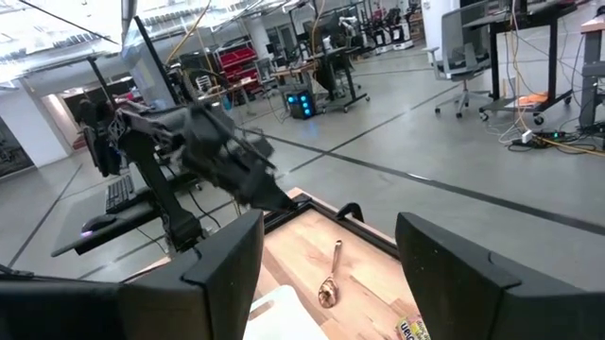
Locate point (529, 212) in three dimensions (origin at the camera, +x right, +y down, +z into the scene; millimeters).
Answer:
(1429, 258, 1918)

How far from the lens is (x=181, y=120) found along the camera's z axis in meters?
0.517

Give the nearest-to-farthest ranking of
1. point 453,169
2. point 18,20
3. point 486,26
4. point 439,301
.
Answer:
point 439,301 < point 453,169 < point 486,26 < point 18,20

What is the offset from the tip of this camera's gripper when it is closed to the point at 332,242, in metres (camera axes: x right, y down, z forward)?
(0.065, 0.163, 0.675)

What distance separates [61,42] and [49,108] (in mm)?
1331

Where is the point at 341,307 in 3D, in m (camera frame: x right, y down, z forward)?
(0.076, 0.265, 0.595)

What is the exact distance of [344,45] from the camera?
4.721m

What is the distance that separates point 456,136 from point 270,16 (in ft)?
13.504

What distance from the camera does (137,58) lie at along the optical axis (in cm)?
119.3

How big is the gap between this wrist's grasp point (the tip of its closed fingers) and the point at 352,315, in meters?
0.532

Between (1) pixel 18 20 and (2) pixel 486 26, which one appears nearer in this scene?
(2) pixel 486 26

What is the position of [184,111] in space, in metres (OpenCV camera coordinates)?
(-0.207, -0.104, 0.538)

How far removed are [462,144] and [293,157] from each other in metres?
1.930

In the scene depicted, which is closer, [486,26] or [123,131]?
[123,131]

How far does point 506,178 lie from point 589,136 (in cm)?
82.4

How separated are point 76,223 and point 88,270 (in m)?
1.921

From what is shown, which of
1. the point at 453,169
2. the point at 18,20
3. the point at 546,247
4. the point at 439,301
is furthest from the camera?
the point at 18,20

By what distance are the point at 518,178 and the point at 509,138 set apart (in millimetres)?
761

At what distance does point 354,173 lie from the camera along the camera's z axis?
10.026ft

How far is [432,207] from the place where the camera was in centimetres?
224.0

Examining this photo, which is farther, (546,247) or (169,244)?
(546,247)

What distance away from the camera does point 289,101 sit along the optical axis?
5.472 m

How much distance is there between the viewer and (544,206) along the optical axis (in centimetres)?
192.4

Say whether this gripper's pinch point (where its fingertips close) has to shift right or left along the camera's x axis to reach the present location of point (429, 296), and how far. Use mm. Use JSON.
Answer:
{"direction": "right", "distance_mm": 24}

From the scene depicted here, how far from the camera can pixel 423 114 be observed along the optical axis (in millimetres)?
3952

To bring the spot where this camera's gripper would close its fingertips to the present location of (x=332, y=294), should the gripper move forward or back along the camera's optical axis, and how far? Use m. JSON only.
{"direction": "forward", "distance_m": 0.513}

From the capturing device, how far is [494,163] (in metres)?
2.519
